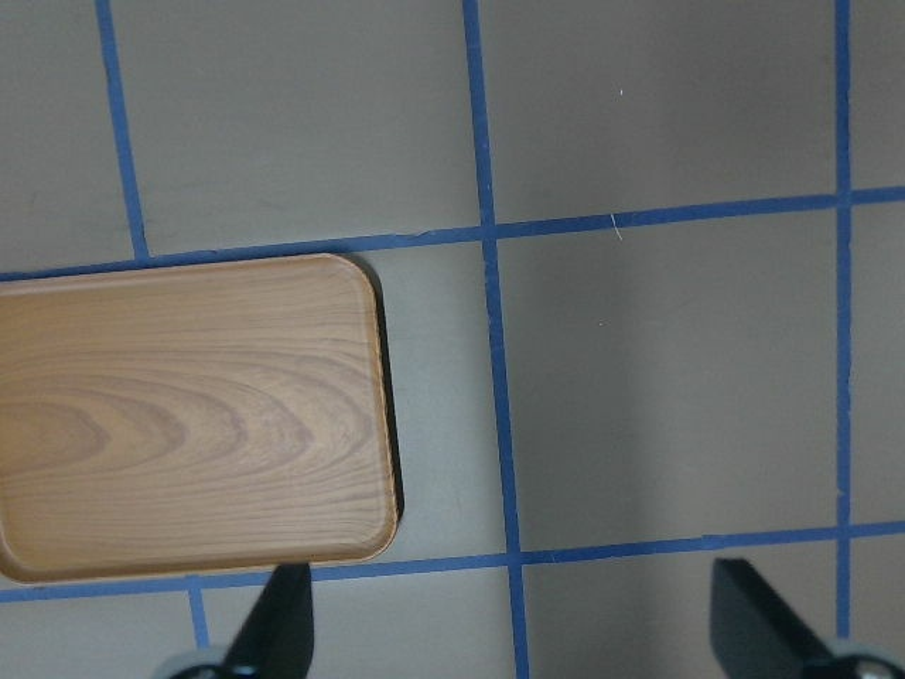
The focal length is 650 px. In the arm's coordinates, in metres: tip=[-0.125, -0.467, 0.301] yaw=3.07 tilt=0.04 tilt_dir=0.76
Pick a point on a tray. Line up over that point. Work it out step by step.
Tray: pixel (193, 410)
Spot straight below the gripper: (486, 363)
Gap right in the image ≈ -0.212 m
Gap up in the image ≈ -0.034 m
Image right, in the arm's axes = (cos(yaw), sin(yaw)) = (cos(3.07), sin(3.07)) = (-0.997, 0.072)
Image up, in the arm's axes = (-sin(yaw), cos(yaw)) = (-0.072, -0.997)
Move = gap right × image right + gap up × image up = -0.212 × (-0.997, 0.072) + (-0.034) × (-0.072, -0.997) = (0.214, 0.019) m
Goal = tip + move = (-0.125, -0.467) + (0.214, 0.019) = (0.089, -0.448) m
Distance to move = √(0.214² + 0.019²) = 0.215 m
Lined up before the move (within 0.02 m)? 0.215 ≥ 0.02, so no
